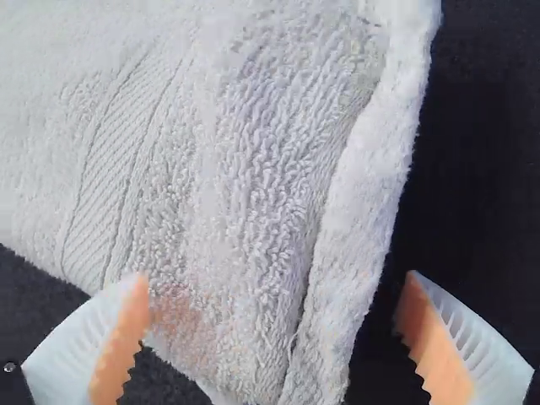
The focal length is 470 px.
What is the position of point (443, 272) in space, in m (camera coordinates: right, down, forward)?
(0.044, 0.016, 0.115)

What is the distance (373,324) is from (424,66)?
0.07 meters

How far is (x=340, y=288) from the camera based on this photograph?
0.10 metres

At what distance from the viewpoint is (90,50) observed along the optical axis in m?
0.15

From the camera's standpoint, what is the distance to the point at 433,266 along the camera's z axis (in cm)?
11.6

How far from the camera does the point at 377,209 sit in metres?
0.10

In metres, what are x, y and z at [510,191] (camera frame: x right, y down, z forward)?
(0.062, -0.006, 0.109)

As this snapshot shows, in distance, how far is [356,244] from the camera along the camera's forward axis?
0.319 feet

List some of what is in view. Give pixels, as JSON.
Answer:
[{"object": "towel", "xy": [244, 193]}]

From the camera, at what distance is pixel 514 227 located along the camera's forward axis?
0.11 m

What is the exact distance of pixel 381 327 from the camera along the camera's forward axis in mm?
120

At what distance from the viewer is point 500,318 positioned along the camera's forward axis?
10.7cm
